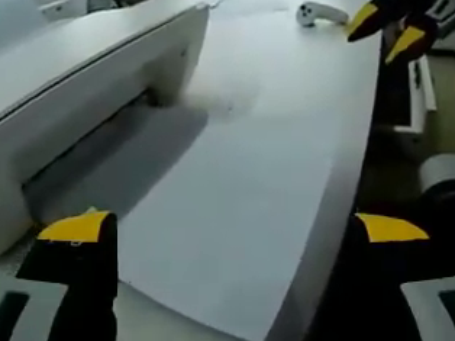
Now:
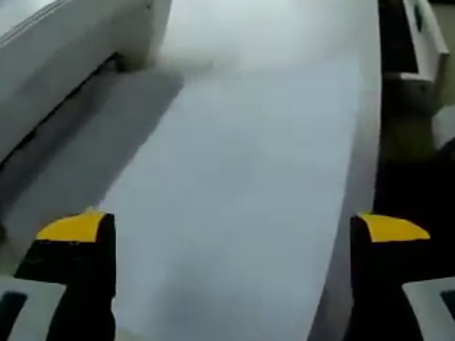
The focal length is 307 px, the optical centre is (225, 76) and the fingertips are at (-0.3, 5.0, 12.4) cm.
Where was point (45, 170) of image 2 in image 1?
[82, 179]
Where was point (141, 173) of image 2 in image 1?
[165, 193]
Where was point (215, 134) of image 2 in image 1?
[232, 163]
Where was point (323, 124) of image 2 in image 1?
[314, 167]
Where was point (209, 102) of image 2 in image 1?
[227, 140]
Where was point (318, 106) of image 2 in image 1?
[313, 148]
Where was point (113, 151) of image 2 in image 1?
[146, 171]
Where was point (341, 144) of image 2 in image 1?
[320, 184]
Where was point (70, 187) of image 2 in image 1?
[104, 196]
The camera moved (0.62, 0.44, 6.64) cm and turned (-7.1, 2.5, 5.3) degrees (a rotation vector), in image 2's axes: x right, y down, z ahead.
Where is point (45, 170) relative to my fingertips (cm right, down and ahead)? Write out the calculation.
Match in image 1: (82, 179)
Lens distortion: too large to triangulate
Depth ≈ 23.7 cm
Right of the camera ≈ -16.5 cm
Down from the camera ≈ 8.6 cm
From the fingertips = (right, down, depth) - fingertips = (-16.5, 8.6, 23.7) - (-0.3, 5.0, 12.4) = (-16.2, 3.6, 11.3) cm
Between the fingers? no
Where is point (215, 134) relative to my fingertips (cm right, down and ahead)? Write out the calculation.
Match in image 1: (232, 163)
Lens distortion: too large to triangulate
Depth ≈ 20.6 cm
Right of the camera = (x - centre x) × depth / focal length = (215 - 225) × 20.6 / 307 = -0.7 cm
Down from the camera = (y - centre y) × depth / focal length = (134 - 76) × 20.6 / 307 = 3.9 cm
From the fingertips = (right, down, depth) - fingertips = (-0.7, 3.9, 20.6) - (-0.3, 5.0, 12.4) = (-0.4, -1.1, 8.2) cm
Between the fingers? no
